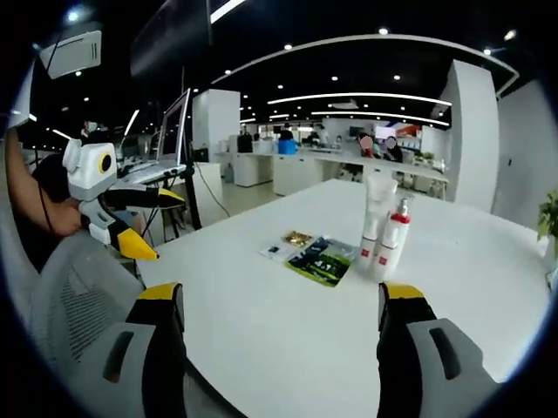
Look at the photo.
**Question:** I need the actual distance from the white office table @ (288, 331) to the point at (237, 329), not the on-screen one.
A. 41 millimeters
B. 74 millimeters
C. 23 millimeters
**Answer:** B

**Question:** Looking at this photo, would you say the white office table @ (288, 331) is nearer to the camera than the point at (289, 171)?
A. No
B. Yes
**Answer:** B

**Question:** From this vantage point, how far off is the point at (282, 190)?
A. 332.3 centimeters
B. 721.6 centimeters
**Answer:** A

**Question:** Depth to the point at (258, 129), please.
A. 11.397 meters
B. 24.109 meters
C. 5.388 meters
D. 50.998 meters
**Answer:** C

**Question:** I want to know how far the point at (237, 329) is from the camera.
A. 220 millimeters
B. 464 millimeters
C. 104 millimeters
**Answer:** A

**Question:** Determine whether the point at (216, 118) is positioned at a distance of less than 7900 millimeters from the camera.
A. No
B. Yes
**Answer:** B

